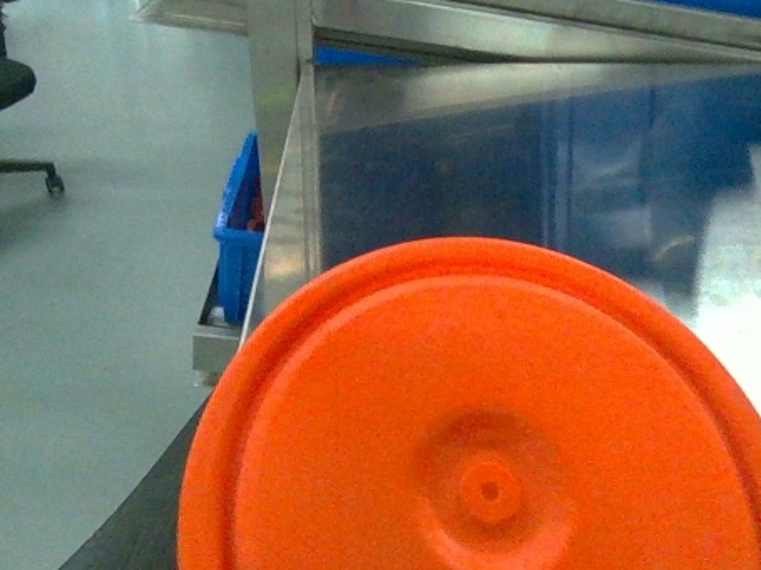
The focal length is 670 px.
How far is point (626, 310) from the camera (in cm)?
6.6
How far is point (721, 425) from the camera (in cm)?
6.3
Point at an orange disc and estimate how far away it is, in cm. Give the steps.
Location: (467, 422)
Opposite edges: (201, 422), (760, 422)
Size in the image = 760 − 201 = 559 px
True size ≈ 5.4 cm
Distance = focal length × true size / size in the image = 670 × 5.4 / 559 = 6.5 cm
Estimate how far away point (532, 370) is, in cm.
6.5
